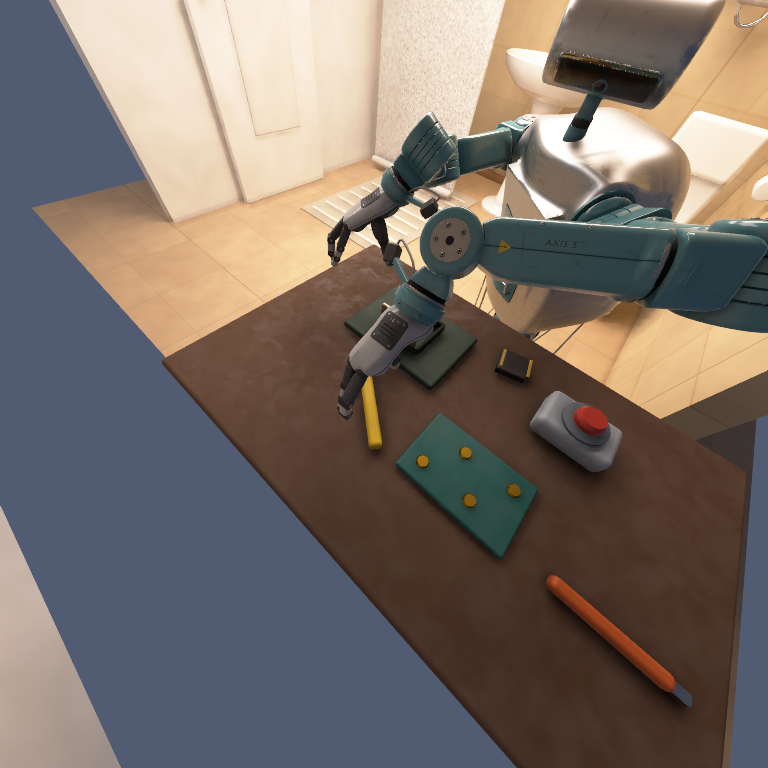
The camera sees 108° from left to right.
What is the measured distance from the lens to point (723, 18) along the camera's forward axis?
1750 mm

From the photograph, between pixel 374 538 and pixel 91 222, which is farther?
pixel 91 222

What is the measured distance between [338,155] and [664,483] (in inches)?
138.29

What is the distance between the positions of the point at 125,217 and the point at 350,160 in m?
2.117

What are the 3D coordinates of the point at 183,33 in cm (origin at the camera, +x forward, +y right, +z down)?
(159.3, -115.7, -202.2)

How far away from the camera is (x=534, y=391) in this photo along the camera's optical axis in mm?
560

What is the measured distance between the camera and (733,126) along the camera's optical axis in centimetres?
135.2

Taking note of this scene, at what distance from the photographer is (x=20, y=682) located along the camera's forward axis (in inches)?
28.40

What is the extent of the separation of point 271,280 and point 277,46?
1.575 m

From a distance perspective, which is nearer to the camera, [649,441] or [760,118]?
[649,441]

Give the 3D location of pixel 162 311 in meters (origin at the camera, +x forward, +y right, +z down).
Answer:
(1.634, -1.311, -0.429)

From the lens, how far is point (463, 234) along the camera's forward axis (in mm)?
278

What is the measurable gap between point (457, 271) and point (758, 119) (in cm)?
337.3

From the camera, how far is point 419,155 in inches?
17.14

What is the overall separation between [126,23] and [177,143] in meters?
0.493

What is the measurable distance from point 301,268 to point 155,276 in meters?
0.916

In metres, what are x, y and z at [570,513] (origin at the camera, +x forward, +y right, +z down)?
(0.439, 0.297, 0.206)

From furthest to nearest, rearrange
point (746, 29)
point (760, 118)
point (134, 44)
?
1. point (760, 118)
2. point (746, 29)
3. point (134, 44)

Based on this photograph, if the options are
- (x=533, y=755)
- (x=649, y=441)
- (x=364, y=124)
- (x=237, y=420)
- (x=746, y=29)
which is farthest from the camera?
(x=364, y=124)

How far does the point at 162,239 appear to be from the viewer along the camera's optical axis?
1988 millimetres

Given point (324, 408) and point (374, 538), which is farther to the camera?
point (324, 408)

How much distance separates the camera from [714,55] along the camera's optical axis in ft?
6.039

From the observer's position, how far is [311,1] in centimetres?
192.5
